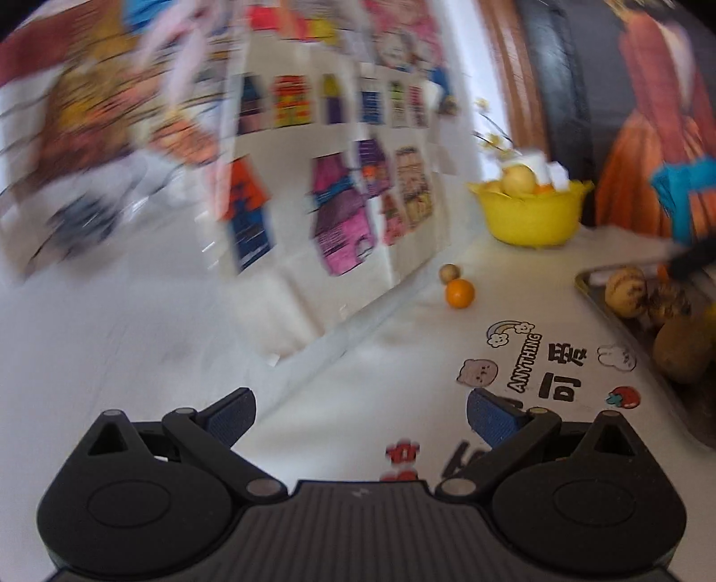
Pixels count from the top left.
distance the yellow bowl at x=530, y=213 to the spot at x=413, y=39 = 31.9cm
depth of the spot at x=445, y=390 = 24.9cm
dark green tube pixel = No dark green tube in this image
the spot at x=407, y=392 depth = 25.7cm
